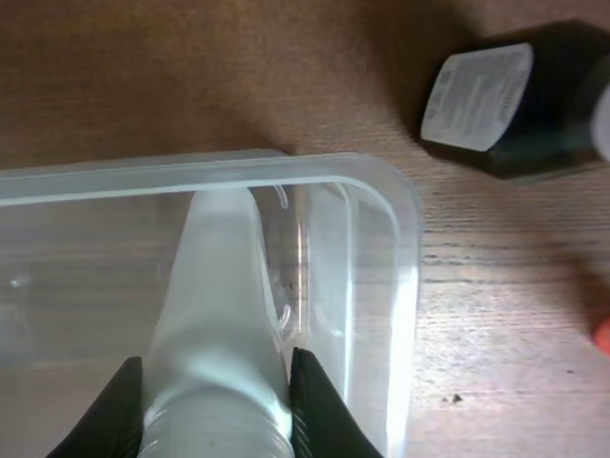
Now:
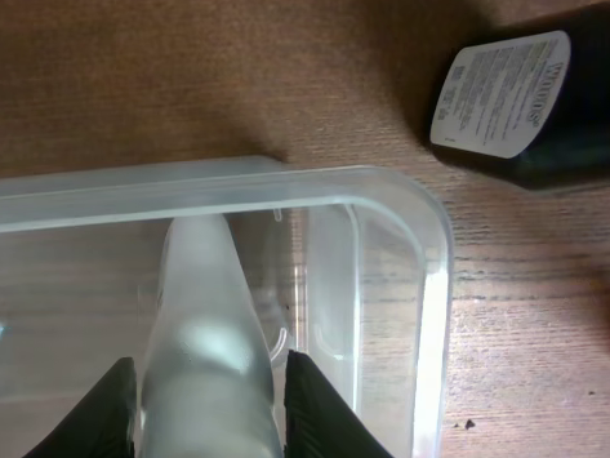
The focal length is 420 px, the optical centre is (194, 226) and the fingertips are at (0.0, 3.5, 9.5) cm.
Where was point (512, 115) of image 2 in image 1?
[486, 114]
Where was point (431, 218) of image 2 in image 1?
[406, 198]
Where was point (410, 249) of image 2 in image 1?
[391, 227]
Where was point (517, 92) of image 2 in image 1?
[491, 95]
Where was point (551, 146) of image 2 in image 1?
[516, 141]
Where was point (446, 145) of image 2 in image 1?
[433, 140]
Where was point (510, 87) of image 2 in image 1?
[485, 90]
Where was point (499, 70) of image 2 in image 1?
[477, 75]
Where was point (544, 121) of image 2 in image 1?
[510, 119]
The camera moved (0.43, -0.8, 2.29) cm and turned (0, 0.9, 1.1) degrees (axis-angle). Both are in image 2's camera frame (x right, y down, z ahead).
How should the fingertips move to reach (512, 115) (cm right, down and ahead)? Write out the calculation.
Same point in image 1: (486, 114)
Lens distortion: small
Without the rotation = (486, 114) rotated by (0, -0.9, -1.1) degrees = (474, 110)
Shift in x = 474 - 512 = -38 px
Pixels from centre = 474 - 194 = 280 px
Depth = (focal length * move right - pixels from centre * move ahead) / shift = (420 * 0.43 - 280 * 2.29) / (-38) = (180.6 - 641.2) / (-38) = -460.6 / (-38) = 12.1 cm
Right of the camera: about 9.3 cm
Down from the camera: about -3.3 cm
Offset = (right, down, depth) - fingertips = (9.3, -3.3, 12.1) - (0.0, 3.5, 9.5) = (9.3, -6.8, 2.6) cm
Between the fingers? no
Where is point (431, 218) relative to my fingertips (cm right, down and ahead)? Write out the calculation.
Same point in image 1: (406, 198)
Lens distortion: small
Without the rotation = (406, 198) rotated by (0, -0.9, -1.1) degrees = (397, 194)
Shift in x = 397 - 431 = -34 px
Pixels from centre = 397 - 194 = 203 px
Depth = (focal length * move right - pixels from centre * move ahead) / shift = (420 * 0.43 - 203 * 2.29) / (-34) = (180.6 - 464.87) / (-34) = -284.27 / (-34) = 8.4 cm
Right of the camera = (x - centre x) * depth / focal length = (431 - 194) * 8.4 / 420 = 4.7 cm
Down from the camera = (y - centre y) * depth / focal length = (218 - 226) * 8.4 / 420 = -0.2 cm
Offset = (right, down, depth) - fingertips = (4.7, -0.2, 8.4) - (0.0, 3.5, 9.5) = (4.7, -3.7, -1.1) cm
Between the fingers? no
